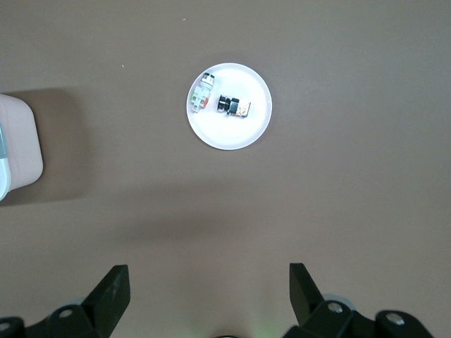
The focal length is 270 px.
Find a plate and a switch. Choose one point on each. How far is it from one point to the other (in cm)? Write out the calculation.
Plate: pixel (227, 136), depth ≈ 61.2 cm
Switch: pixel (232, 107), depth ≈ 57.9 cm
Difference in the image plane ≈ 5.9 cm
Depth difference = 61.2 - 57.9 = 3.3 cm
Distance = √(difference in the image plane² + depth difference²) = √(5.9² + 3.3²) = 6.8 cm
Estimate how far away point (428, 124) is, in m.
0.595
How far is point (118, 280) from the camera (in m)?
0.134
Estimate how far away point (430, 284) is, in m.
0.644
